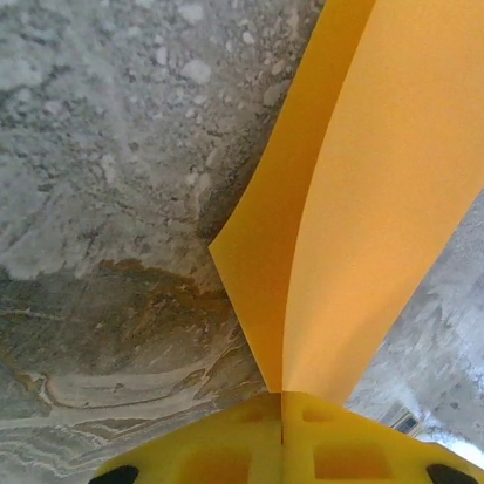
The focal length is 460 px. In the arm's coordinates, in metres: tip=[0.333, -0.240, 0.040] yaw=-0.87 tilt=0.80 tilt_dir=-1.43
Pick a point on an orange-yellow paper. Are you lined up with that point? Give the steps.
Orange-yellow paper: at (422, 77)
Where the gripper would land if lowered straight down: (207, 336)
Error right in the picture ~ 0.055 m
Error up in the picture ~ 0.047 m
Picture right, in the arm's axes = (cos(yaw), sin(yaw)) = (cos(-0.87), sin(-0.87)) = (0.645, -0.764)
Picture up, in the arm's axes = (-sin(yaw), cos(yaw)) = (0.764, 0.645)
Move = error right * picture right + error up * picture up = 0.055 * (0.645, -0.764) + 0.047 * (0.764, 0.645) = (0.071, -0.012) m
Goal = tip + move = (0.333, -0.240) + (0.071, -0.012) = (0.404, -0.252) m
Length of the move = sqrt(0.071**2 + (-0.012)**2) = 0.072 m
Lined up (within 0.02 m)? 0.072 >= 0.02, so no
